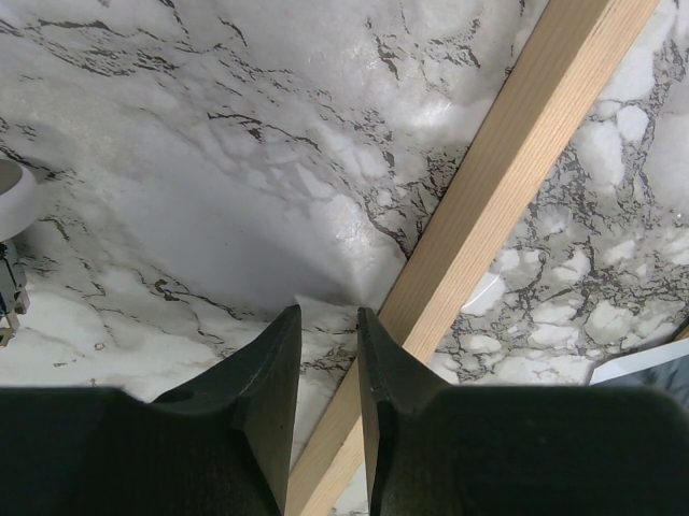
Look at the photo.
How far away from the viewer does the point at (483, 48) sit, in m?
About 0.118 m from the camera.

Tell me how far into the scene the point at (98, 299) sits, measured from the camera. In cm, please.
Approximately 12.7 cm.

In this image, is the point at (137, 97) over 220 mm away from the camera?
No

